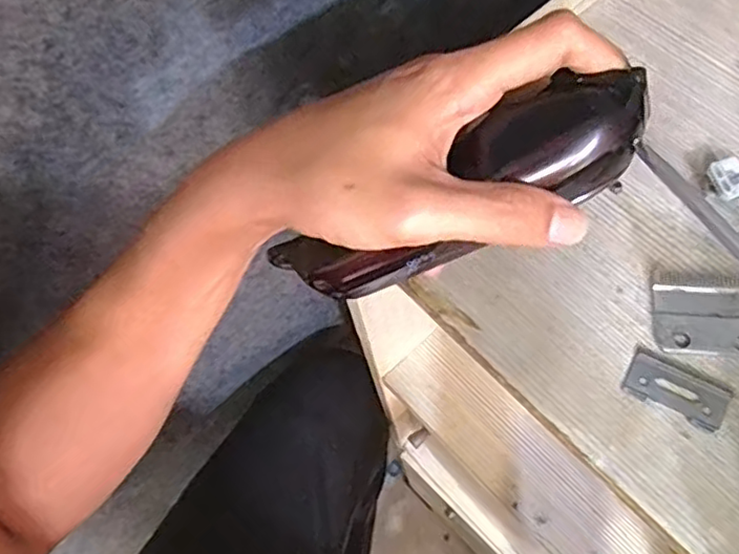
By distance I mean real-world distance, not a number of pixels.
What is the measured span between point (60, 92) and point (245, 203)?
0.165m

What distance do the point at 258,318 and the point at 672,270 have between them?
0.451 meters

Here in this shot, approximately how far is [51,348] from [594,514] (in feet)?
1.319

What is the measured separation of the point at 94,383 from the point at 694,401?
0.268 meters

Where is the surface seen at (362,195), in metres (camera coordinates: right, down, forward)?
(-0.002, -0.030, 0.246)

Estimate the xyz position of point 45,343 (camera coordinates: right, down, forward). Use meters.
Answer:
(-0.153, 0.032, 0.326)

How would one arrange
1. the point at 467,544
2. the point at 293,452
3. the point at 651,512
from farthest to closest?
1. the point at 467,544
2. the point at 293,452
3. the point at 651,512

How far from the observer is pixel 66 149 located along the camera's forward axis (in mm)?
387

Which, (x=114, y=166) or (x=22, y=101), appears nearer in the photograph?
(x=22, y=101)

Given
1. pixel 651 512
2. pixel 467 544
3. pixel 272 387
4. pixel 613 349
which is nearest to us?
pixel 651 512

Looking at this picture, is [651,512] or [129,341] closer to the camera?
[651,512]

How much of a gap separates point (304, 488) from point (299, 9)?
16.48 inches

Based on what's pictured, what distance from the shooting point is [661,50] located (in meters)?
0.348

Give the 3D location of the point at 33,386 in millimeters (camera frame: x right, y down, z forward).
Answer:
(-159, 52, 326)

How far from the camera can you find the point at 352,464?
2.140 feet

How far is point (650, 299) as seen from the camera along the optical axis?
0.946 ft

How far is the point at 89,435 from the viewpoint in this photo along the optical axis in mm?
340

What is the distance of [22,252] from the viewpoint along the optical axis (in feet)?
1.345

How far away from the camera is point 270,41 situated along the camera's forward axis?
1.411 feet

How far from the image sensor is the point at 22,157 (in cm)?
37.1

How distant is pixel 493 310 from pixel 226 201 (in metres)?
0.125

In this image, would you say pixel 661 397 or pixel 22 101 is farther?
pixel 22 101

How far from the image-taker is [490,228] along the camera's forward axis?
9.50 inches
